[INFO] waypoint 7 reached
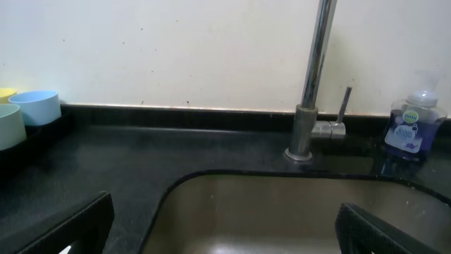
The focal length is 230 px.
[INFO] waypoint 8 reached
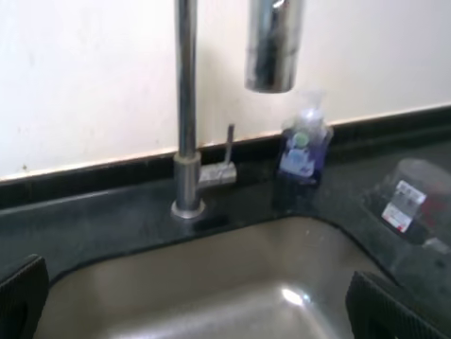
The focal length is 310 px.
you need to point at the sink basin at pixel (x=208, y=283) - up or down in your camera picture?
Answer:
down
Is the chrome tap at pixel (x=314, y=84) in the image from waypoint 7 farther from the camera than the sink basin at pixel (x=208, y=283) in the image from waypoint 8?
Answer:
no
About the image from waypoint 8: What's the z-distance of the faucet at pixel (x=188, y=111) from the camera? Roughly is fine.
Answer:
38 centimeters
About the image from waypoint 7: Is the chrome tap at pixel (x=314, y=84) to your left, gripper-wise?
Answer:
no
